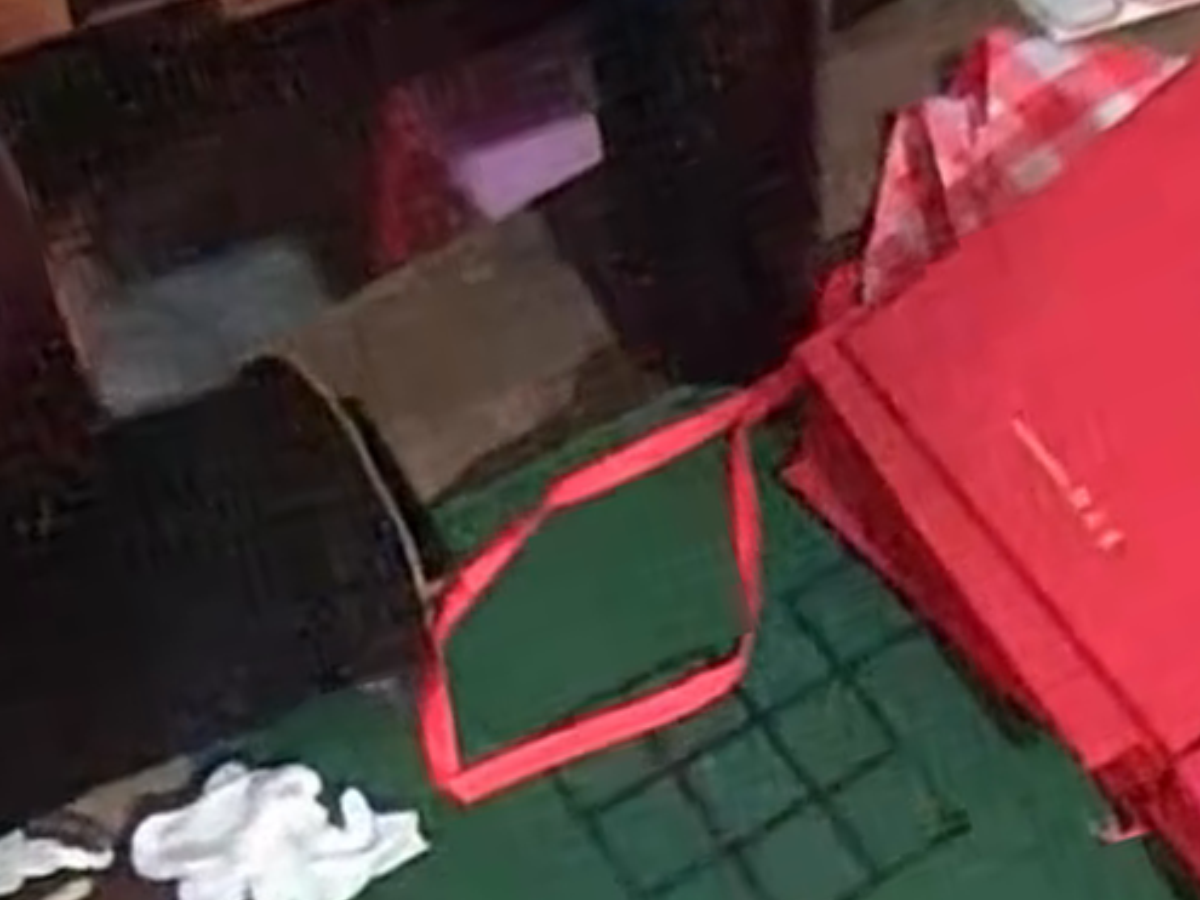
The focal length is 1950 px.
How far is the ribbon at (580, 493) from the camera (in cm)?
56.0
